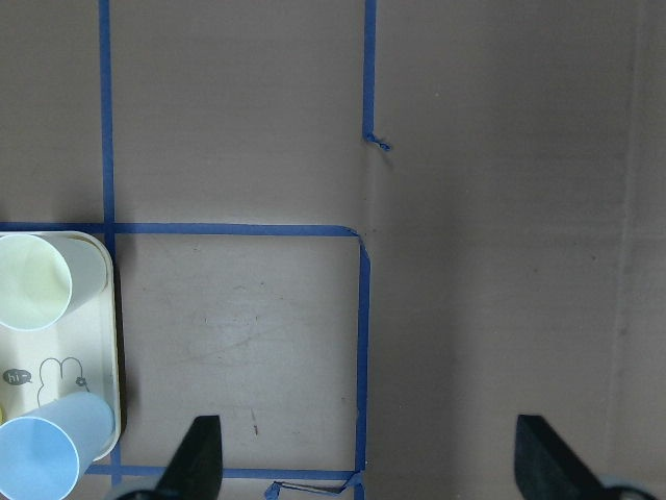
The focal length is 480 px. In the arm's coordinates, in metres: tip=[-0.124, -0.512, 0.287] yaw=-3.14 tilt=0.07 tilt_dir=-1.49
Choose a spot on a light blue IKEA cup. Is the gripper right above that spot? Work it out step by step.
Light blue IKEA cup: pixel (49, 445)
Spot straight below the gripper: (353, 299)
Error right in the picture ≈ -0.283 m
Error up in the picture ≈ -0.127 m
Picture right, in the arm's axes = (cos(yaw), sin(yaw)) = (cos(-3.14), sin(-3.14)) = (-1.000, -0.002)
Picture up, in the arm's axes = (-sin(yaw), cos(yaw)) = (0.002, -1.000)
Move = error right × picture right + error up × picture up = -0.283 × (-1.000, -0.002) + (-0.127) × (0.002, -1.000) = (0.283, 0.128) m
Target = tip + move = (-0.124, -0.512) + (0.283, 0.128) = (0.159, -0.384) m
Distance to move = √(0.283² + 0.128²) = 0.311 m
Lined up (within 0.02 m)? 0.311 ≥ 0.02, so no
